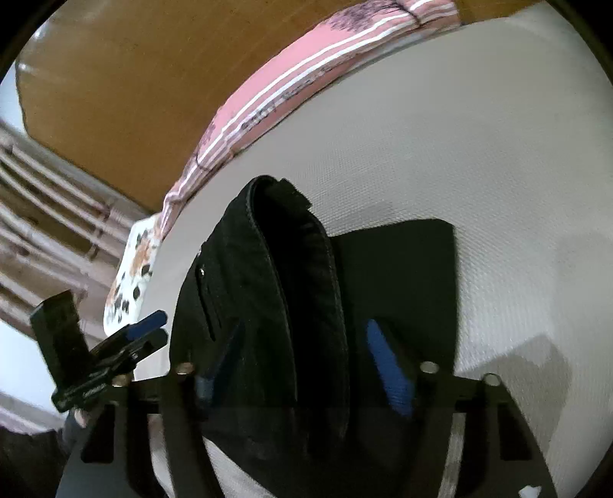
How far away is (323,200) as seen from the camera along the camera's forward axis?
8.70 inches

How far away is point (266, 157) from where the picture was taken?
369 millimetres

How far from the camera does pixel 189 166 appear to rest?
1.897 feet

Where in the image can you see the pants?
(276, 276)

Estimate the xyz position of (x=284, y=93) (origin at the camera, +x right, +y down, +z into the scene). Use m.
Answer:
(-0.035, -0.302, 0.349)

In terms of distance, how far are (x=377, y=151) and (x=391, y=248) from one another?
0.356ft

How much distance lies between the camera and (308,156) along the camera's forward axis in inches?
10.79

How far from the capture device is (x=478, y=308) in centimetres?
9.9

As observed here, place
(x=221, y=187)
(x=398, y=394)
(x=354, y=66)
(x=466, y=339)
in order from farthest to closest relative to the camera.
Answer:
1. (x=221, y=187)
2. (x=354, y=66)
3. (x=466, y=339)
4. (x=398, y=394)

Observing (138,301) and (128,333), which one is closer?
(128,333)

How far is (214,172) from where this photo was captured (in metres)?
0.568

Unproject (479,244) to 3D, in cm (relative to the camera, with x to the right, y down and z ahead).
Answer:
(10.2, -0.9, 10.9)

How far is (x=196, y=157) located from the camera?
0.539m

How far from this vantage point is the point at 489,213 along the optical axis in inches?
4.29

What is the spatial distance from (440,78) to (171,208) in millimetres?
813

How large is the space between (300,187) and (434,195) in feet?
0.510

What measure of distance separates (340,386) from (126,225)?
138.8cm

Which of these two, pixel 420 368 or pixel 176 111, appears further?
pixel 176 111
